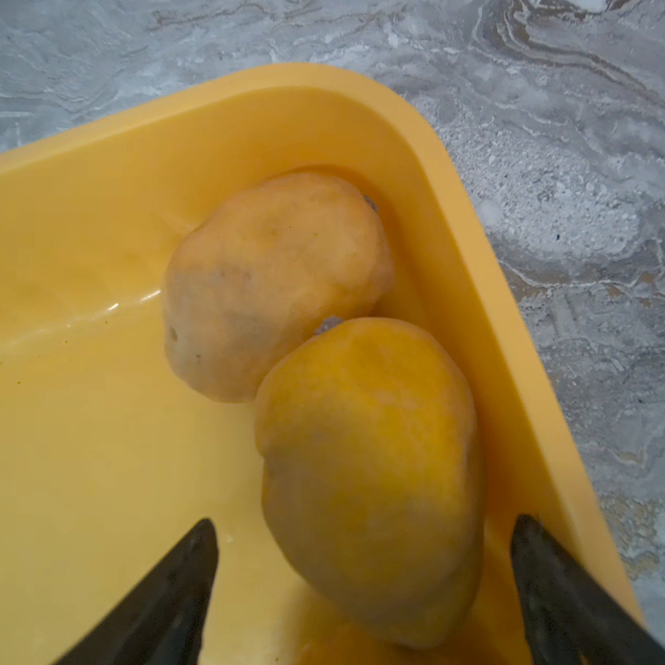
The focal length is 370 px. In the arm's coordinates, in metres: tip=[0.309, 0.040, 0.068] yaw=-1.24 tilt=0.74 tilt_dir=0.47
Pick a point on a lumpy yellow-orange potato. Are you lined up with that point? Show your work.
Lumpy yellow-orange potato: at (363, 436)
Going straight down, the gripper lands at: (369, 540)
Error right in the image ≈ 0.000 m
Error up in the image ≈ 0.023 m
Image right, in the arm's axes = (cos(yaw), sin(yaw)) = (cos(-1.24), sin(-1.24)) = (0.325, -0.946)
Image up, in the arm's axes = (-sin(yaw), cos(yaw)) = (0.946, 0.325)
Move = error right * image right + error up * image up = 0.000 * (0.325, -0.946) + 0.023 * (0.946, 0.325) = (0.022, 0.007) m
Target = tip + move = (0.309, 0.040) + (0.022, 0.007) = (0.331, 0.047) m
Length of the move = sqrt(0.022^2 + 0.007^2) = 0.023 m
Lined up (within 0.02 m)? 0.023 >= 0.02, so no
